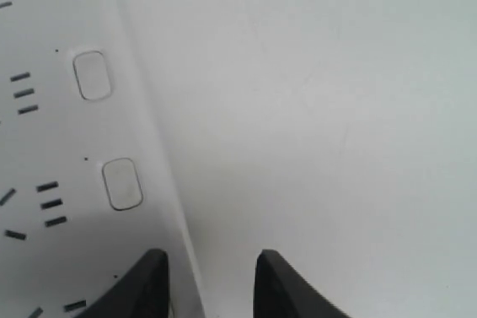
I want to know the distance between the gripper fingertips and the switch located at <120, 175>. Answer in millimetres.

roughly 58 millimetres

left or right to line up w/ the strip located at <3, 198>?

left

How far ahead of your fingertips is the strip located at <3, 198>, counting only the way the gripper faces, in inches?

roughly 1.4 inches

